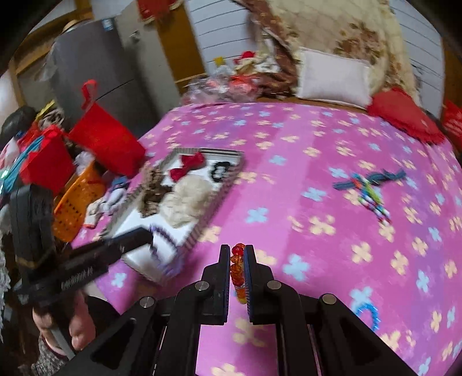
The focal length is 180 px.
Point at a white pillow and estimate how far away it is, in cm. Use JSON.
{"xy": [332, 79], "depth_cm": 63.1}
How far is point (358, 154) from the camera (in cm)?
36.7
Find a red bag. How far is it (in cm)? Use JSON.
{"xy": [98, 132], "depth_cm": 36.8}
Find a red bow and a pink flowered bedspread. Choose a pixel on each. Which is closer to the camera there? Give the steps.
Red bow: at (191, 162), depth ≈ 44.7 cm
Pink flowered bedspread: at (320, 242), depth ≈ 25.8 cm
Comparison: 25.8 < 44.7
Answer: pink flowered bedspread
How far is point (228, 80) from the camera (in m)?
0.861
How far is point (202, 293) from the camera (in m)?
0.073
